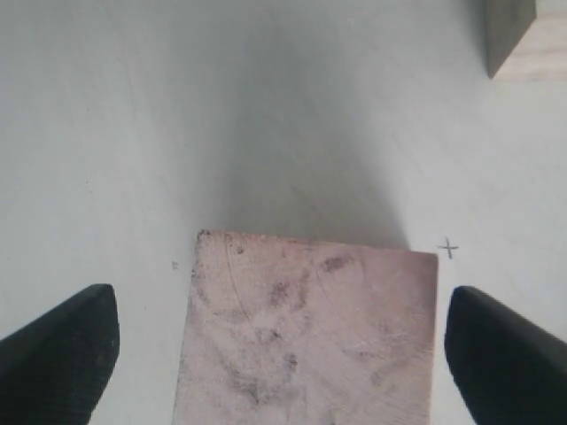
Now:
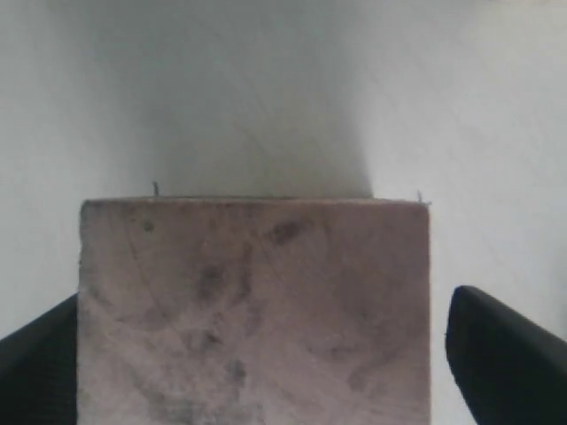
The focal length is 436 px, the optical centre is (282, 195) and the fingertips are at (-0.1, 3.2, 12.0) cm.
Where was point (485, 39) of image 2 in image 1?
[490, 108]
